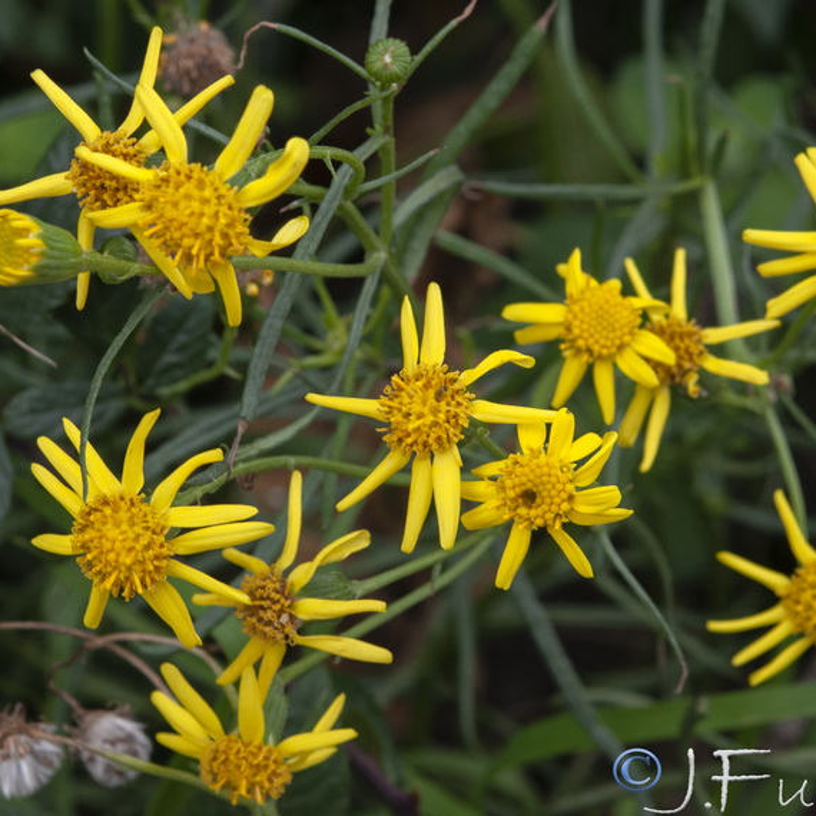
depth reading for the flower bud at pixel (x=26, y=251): 145 mm
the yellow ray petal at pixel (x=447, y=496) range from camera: 152 mm
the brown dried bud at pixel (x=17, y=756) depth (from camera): 172 mm
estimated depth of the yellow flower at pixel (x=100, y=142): 148 mm
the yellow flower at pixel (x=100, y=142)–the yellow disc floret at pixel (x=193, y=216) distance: 14 mm
